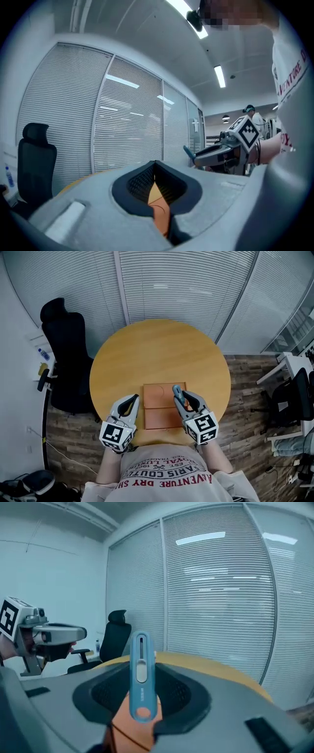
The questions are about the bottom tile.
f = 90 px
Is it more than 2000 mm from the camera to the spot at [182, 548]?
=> no
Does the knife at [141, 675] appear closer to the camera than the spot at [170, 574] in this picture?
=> yes
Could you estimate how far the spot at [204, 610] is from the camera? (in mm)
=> 849 mm.
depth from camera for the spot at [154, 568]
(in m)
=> Maybe 1.003 m.
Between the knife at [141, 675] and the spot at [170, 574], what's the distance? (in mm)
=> About 1061 mm.
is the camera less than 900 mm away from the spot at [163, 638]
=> no
